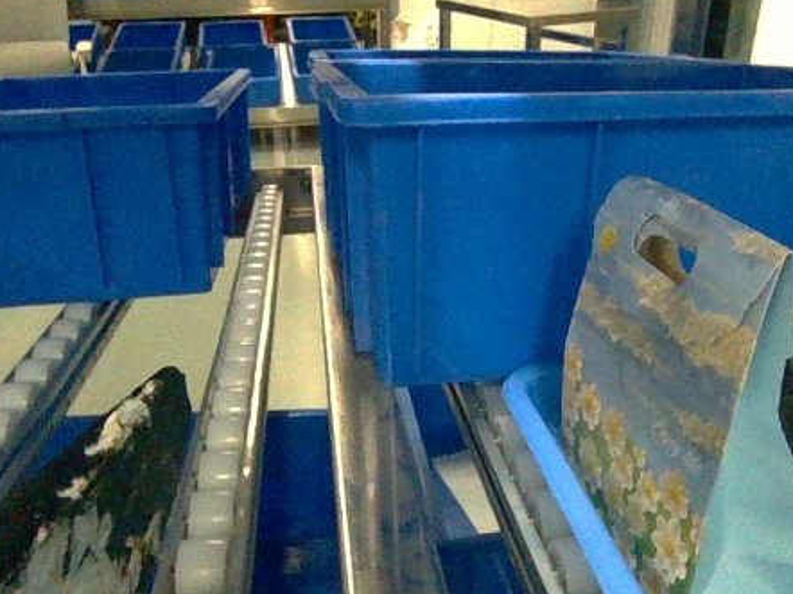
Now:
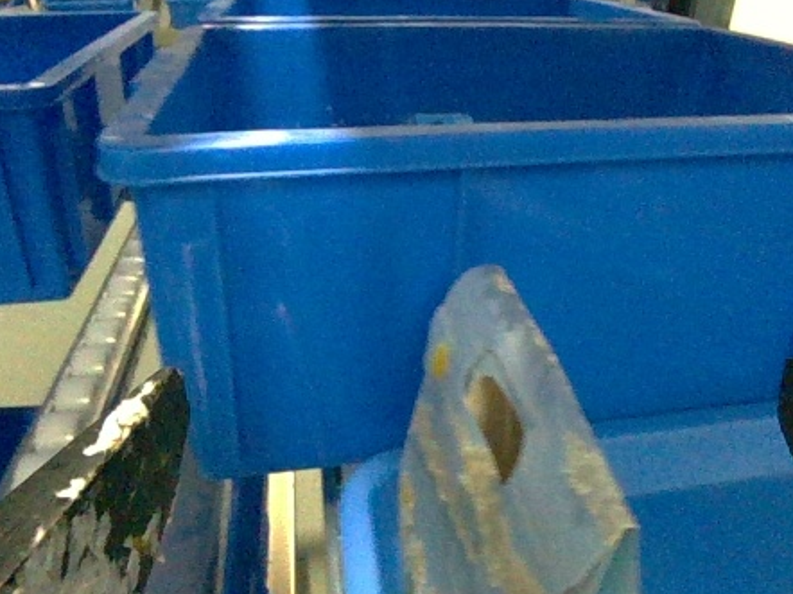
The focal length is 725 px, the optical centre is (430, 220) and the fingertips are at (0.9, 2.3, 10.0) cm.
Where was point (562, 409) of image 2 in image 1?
[723, 223]
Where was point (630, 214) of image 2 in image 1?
[720, 163]
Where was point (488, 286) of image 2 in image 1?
[641, 184]
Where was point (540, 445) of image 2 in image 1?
[710, 245]
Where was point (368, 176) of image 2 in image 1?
[534, 126]
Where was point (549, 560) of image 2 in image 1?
[733, 296]
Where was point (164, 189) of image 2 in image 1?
[383, 133]
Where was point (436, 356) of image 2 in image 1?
[604, 236]
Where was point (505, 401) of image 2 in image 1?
[669, 244]
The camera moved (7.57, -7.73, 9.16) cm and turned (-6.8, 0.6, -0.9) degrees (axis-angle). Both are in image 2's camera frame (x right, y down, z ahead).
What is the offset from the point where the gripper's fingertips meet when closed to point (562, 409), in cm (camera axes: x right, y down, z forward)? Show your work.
Same point in image 1: (723, 223)
Lens distortion: small
With the camera's turn undone = (723, 223) rotated by (6.8, -0.6, 0.9) degrees = (717, 141)
Parallax in y = 141 - 409 = -268 px
Pixels from centre = 141 - 220 = -79 px
Depth = (focal length * move down - pixels from centre * move ahead) / parallax = (725 * (-7.73) - (-79) * 9.16) / (-268) = (-5604.25 - (-723.64)) / (-268) = -4880.61 / (-268) = 18.2 cm
Right of the camera = (x - centre x) * depth / focal length = (562 - 430) * 18.2 / 725 = 3.3 cm
Down from the camera = (y - centre y) * depth / focal length = (409 - 220) * 18.2 / 725 = 4.7 cm
Offset = (right, down, depth) - fingertips = (3.3, 4.7, 18.2) - (0.9, 2.3, 10.0) = (2.4, 2.4, 8.2) cm
Between the fingers? no
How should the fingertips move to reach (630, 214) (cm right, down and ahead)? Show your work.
Same point in image 1: (720, 163)
Lens distortion: small
With the camera's turn undone = (720, 163) rotated by (6.8, -0.6, 0.9) degrees = (717, 80)
Parallax in y = 80 - 214 = -134 px
Pixels from centre = 80 - 220 = -140 px
Depth = (focal length * move down - pixels from centre * move ahead) / parallax = (725 * (-7.73) - (-140) * 9.16) / (-134) = (-5604.25 - (-1282.4)) / (-134) = -4321.85 / (-134) = 32.3 cm
Right of the camera = (x - centre x) * depth / focal length = (630 - 430) * 32.3 / 725 = 8.9 cm
Down from the camera = (y - centre y) * depth / focal length = (214 - 220) * 32.3 / 725 = -0.3 cm
Offset = (right, down, depth) - fingertips = (8.9, -0.3, 32.3) - (0.9, 2.3, 10.0) = (8.0, -2.6, 22.3) cm
Between the fingers? no
